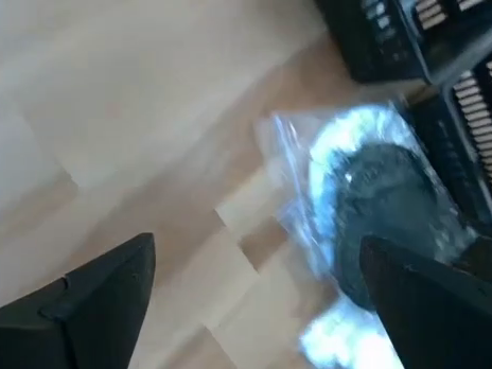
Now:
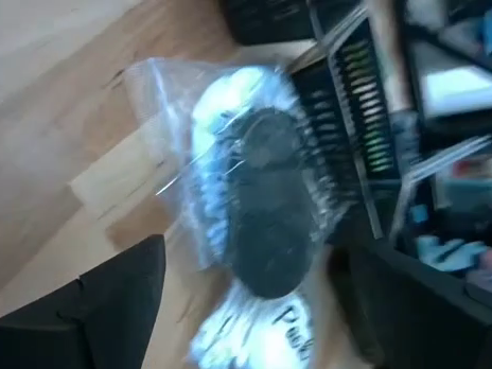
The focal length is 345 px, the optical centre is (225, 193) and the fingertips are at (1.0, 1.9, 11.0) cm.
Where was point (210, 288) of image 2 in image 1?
[321, 295]
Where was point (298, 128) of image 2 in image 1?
[414, 159]
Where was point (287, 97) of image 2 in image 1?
[401, 131]
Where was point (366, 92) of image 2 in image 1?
out of view
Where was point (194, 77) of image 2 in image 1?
[310, 124]
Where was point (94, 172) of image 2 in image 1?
[234, 199]
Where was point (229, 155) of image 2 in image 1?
[339, 185]
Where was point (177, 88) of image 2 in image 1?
[295, 134]
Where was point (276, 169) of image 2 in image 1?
[385, 196]
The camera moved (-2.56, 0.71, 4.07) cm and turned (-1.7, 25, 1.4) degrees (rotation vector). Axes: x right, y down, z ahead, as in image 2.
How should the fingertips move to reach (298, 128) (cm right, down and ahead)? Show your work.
Match in image 1: (414, 159)
Lens distortion: small
With the camera's turn undone = (414, 159) rotated by (1.7, -25, -1.4) degrees = (247, 151)
Parallax in x = 247 − 298 = -51 px
Pixels from centre = 247 − 225 = 22 px
Depth = (focal length × move right − pixels from centre × move ahead) / parallax = (345 × (-2.56) − 22 × 4.07) / (-51) = (-883.2 − 89.54) / (-51) = -972.74 / (-51) = 19.1 cm
Right of the camera = (x − centre x) × depth / focal length = (298 − 225) × 19.1 / 345 = 4.0 cm
Down from the camera = (y − centre y) × depth / focal length = (128 − 193) × 19.1 / 345 = -3.6 cm
Offset = (right, down, depth) − fingertips = (4.0, -3.6, 19.1) − (1.0, 1.9, 11.0) = (3.0, -5.5, 8.1) cm
Between the fingers? no
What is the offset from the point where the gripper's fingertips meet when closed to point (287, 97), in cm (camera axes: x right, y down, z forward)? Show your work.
Match in image 1: (401, 131)
Lens distortion: small
With the camera's turn undone = (401, 131) rotated by (1.7, -25, -1.4) degrees = (236, 125)
Parallax in x = 236 − 287 = -51 px
Pixels from centre = 236 − 225 = 11 px
Depth = (focal length × move right − pixels from centre × move ahead) / parallax = (345 × (-2.56) − 11 × 4.07) / (-51) = (-883.2 − 44.77) / (-51) = -927.97 / (-51) = 18.2 cm
Right of the camera = (x − centre x) × depth / focal length = (287 − 225) × 18.2 / 345 = 3.3 cm
Down from the camera = (y − centre y) × depth / focal length = (97 − 193) × 18.2 / 345 = -5.1 cm
Offset = (right, down, depth) − fingertips = (3.3, -5.1, 18.2) − (1.0, 1.9, 11.0) = (2.3, -7.0, 7.2) cm
Between the fingers? no
